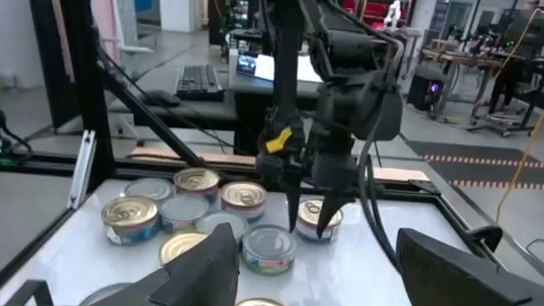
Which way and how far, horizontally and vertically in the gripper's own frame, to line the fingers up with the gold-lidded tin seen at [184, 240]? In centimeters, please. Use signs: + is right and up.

-16.8, -19.1

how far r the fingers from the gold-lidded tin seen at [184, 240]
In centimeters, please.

41.3

